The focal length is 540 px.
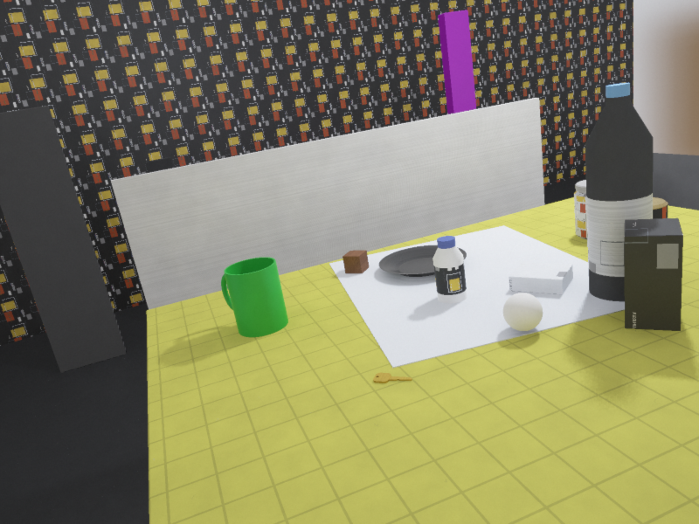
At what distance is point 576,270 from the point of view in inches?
37.72

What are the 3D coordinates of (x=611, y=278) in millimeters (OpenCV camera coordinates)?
(390, 24, 810)

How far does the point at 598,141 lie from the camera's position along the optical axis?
2.507ft

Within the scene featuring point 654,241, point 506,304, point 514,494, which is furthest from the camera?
point 506,304

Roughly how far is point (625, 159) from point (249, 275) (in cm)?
57.9

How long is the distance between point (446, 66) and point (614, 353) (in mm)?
2182

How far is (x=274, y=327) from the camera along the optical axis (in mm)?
911

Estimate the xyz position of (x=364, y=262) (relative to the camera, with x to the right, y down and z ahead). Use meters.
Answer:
(0.032, 0.001, 1.135)

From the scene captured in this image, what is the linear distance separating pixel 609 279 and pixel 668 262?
0.132 m

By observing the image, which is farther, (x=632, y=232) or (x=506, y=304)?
(x=506, y=304)

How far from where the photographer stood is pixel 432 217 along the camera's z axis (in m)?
1.535

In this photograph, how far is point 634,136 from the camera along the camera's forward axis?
742 millimetres

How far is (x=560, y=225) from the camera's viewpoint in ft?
4.016

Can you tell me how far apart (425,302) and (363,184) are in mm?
588

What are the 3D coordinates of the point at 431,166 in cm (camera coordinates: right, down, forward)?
(22.5, -26.4, 149.7)

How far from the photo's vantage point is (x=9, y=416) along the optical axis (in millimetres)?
2471

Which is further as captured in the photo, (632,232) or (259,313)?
(259,313)

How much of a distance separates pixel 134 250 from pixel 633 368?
1.068 m

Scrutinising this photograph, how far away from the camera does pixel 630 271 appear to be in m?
0.707

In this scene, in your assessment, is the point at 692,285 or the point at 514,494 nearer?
the point at 514,494

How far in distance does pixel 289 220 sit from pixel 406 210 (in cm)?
33.2

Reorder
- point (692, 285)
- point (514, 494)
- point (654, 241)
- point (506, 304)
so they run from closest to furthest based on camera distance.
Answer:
point (514, 494), point (654, 241), point (506, 304), point (692, 285)

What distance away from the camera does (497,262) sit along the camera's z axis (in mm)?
1059
